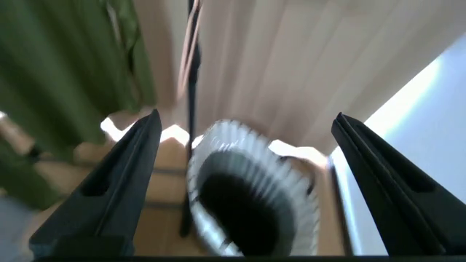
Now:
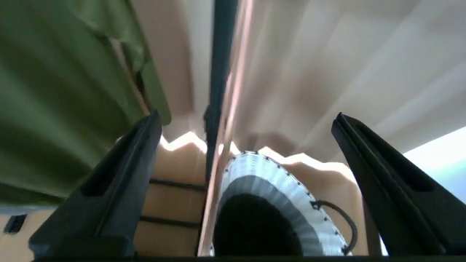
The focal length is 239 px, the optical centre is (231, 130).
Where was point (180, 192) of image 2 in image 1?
[164, 178]
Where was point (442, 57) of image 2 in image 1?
[363, 31]
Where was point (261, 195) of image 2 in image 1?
[238, 173]
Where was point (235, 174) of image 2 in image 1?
[213, 148]
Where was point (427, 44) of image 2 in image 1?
[349, 19]
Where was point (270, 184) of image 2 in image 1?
[245, 157]
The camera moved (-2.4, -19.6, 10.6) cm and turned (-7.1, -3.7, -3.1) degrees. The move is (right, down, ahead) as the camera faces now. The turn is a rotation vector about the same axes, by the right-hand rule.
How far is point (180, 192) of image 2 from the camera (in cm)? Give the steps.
Same point in image 1: (164, 178)
Lens distortion: small
Without the rotation = (164, 178) rotated by (7.1, 3.7, 3.1) degrees = (180, 144)
Parallax in y = 144 - 192 = -48 px
Pixels from centre = 144 - 130 = 14 px
Depth = (focal length * move down - pixels from centre * move ahead) / parallax = (239 * (-19.6) - 14 * 10.6) / (-48) = (-4684.4 - 148.4) / (-48) = -4832.8 / (-48) = 100.7 cm
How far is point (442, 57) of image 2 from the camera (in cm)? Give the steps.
Same point in image 1: (363, 31)
Lens distortion: small
Without the rotation = (363, 31) rotated by (7.1, 3.7, 3.1) degrees = (400, -2)
Parallax in y = -2 - 57 = -59 px
Pixels from centre = -2 - 130 = -132 px
Depth = (focal length * move down - pixels from centre * move ahead) / parallax = (239 * (-19.6) - (-132) * 10.6) / (-59) = (-4684.4 - (-1399.2)) / (-59) = -3285.2 / (-59) = 55.7 cm
